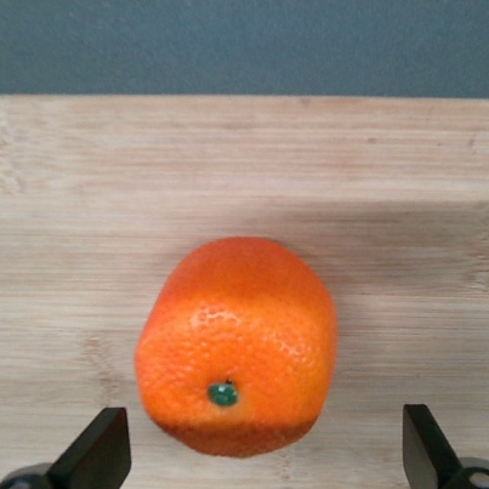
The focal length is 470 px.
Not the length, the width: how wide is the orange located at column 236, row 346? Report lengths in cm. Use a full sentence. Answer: The span of the orange located at column 236, row 346 from edge to edge is 6.0 cm.
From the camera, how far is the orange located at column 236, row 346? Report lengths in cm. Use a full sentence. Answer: The estimated depth of the orange located at column 236, row 346 from the camera is 13.3 cm.
